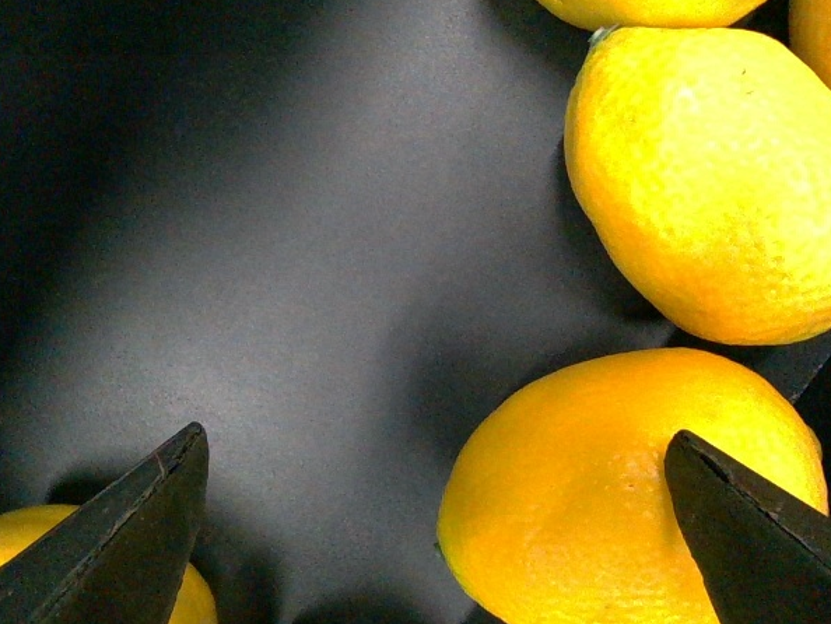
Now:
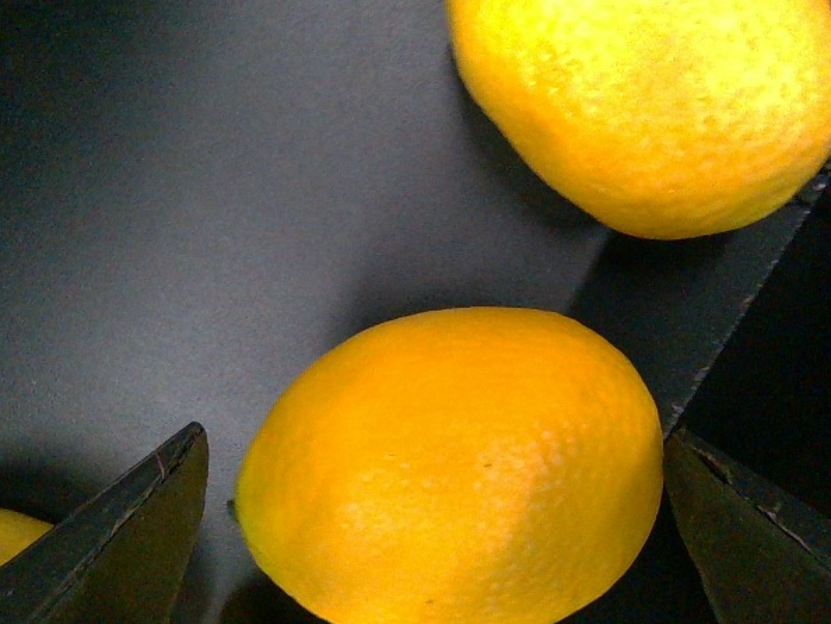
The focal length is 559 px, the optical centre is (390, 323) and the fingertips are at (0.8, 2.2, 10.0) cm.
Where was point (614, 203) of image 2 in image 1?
[687, 308]
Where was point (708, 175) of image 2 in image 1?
[770, 300]
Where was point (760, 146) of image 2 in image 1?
[816, 285]
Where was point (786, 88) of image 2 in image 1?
out of view
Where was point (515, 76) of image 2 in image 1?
[624, 196]
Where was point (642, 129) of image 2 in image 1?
[724, 256]
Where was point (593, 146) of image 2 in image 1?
[680, 261]
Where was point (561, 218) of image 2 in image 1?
[633, 311]
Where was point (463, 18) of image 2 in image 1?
[588, 144]
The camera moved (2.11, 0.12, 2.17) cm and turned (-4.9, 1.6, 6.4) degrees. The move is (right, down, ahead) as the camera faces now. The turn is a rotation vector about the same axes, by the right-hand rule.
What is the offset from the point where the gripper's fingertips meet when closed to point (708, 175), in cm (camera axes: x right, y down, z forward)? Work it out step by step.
In image 1: (770, 300)
Lens distortion: small
With the camera's turn undone = (770, 300) rotated by (4.9, -1.6, -6.4) degrees = (744, 212)
Disparity in y = 212 - 175 = 37 px
Pixels from centre = 212 - 323 = -111 px
Depth = (focal length * move down - pixels from centre * move ahead) / disparity = (559 * 0.12 - (-111) * 2.17) / 37 = (67.08 - (-240.87)) / 37 = 307.95 / 37 = 8.3 cm
Right of the camera = (x - centre x) * depth / focal length = (708 - 390) * 8.3 / 559 = 4.7 cm
Down from the camera = (y - centre y) * depth / focal length = (175 - 323) * 8.3 / 559 = -2.2 cm
From the fingertips = (right, down, depth) - fingertips = (4.7, -2.2, 8.3) - (0.8, 2.2, 10.0) = (3.9, -4.4, -1.7) cm
Is that point where the fingertips would close? no
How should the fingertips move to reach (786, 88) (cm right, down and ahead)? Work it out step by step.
In image 1: out of view, so can't triangulate
Depth by eye ≈ 8.6 cm
Right of the camera = (x - centre x) * depth / focal length = (786 - 390) * 8.6 / 559 = 6.1 cm
Down from the camera = (y - centre y) * depth / focal length = (88 - 323) * 8.6 / 559 = -3.6 cm
From the fingertips = (right, down, depth) - fingertips = (6.1, -3.6, 8.6) - (0.8, 2.2, 10.0) = (5.3, -5.8, -1.4) cm
Is that point where the fingertips would close? no
